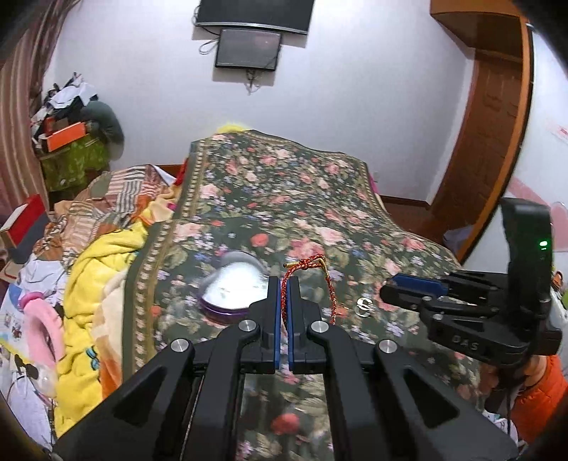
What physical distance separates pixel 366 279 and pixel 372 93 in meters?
1.597

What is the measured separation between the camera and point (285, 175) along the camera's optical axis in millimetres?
712

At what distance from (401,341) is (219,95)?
1539mm

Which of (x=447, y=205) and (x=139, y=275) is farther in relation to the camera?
(x=447, y=205)

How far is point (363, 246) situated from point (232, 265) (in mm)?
232

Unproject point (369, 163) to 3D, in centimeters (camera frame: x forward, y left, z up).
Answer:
(173.6, -72.5, 56.1)

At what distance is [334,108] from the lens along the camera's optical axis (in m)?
1.396

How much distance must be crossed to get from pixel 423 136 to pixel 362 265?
195.1 centimetres

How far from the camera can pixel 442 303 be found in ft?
0.385

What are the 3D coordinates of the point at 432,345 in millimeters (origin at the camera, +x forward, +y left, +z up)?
(226, -213, -169)

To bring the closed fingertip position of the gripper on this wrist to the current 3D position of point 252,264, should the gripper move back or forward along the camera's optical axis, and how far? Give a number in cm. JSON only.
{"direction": "forward", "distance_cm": 16.5}

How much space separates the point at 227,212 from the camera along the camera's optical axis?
53.7 cm

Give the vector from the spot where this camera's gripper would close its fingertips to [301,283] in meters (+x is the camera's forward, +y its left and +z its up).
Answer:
(0.179, -0.023, -0.045)

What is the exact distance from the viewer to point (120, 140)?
1165 mm

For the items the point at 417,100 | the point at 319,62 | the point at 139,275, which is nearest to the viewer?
the point at 139,275

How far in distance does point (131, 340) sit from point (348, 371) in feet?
0.957

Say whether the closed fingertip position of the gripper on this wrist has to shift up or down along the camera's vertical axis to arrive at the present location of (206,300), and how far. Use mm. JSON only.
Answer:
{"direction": "down", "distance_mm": 51}

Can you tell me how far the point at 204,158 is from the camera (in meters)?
0.631

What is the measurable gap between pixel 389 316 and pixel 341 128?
60.26 inches

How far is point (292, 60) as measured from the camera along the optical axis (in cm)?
113.6

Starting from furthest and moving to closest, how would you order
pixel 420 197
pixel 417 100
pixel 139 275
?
pixel 420 197
pixel 417 100
pixel 139 275

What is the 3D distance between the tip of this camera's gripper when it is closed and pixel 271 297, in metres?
0.029

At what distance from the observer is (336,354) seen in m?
0.064

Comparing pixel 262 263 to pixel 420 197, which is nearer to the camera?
pixel 262 263

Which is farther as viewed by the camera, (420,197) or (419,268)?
(420,197)

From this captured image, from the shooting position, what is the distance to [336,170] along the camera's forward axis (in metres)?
0.833

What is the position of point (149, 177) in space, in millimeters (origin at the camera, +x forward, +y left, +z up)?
(832, 615, 229)
